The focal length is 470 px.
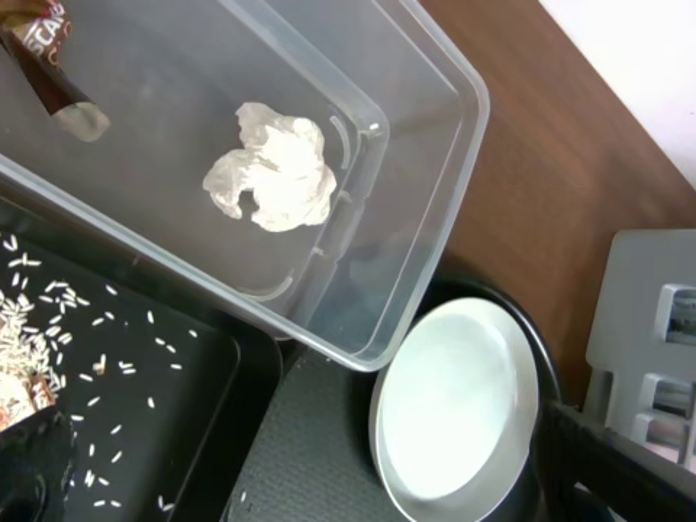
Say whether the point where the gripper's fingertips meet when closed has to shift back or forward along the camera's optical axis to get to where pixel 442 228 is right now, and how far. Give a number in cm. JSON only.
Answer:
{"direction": "forward", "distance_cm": 16.7}

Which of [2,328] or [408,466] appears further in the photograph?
[408,466]

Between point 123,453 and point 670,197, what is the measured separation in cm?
72.0

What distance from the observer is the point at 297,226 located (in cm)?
32.3

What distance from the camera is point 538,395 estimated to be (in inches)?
17.70

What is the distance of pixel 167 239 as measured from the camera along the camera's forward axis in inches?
10.73

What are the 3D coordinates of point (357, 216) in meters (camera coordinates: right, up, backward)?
(0.006, 0.032, -0.344)

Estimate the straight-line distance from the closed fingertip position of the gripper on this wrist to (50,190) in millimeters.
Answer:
123

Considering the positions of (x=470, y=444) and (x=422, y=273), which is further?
(x=470, y=444)

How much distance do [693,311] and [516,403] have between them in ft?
0.692

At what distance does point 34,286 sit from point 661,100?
661 millimetres

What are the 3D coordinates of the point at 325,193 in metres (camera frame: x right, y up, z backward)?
(-0.014, 0.042, -0.291)

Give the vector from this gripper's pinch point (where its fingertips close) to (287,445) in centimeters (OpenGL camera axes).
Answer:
(-3.2, -9.3, -22.4)

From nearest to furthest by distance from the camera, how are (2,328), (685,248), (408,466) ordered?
(2,328) < (408,466) < (685,248)

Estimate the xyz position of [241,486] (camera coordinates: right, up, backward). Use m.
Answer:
(-0.069, -0.145, -0.297)

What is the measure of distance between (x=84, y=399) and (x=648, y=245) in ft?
1.875

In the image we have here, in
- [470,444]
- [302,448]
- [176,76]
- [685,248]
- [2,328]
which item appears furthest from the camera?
[685,248]

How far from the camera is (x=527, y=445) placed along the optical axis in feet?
1.444

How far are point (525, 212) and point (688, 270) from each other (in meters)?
0.183

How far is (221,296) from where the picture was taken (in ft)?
0.617

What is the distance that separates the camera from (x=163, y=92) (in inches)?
10.71

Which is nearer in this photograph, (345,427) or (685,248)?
(345,427)

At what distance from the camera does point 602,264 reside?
566mm

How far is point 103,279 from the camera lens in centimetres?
25.2

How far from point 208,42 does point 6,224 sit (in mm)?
159

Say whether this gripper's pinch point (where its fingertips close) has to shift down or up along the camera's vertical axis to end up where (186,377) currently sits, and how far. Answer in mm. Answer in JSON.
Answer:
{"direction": "down", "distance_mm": 37}

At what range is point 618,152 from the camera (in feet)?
1.944
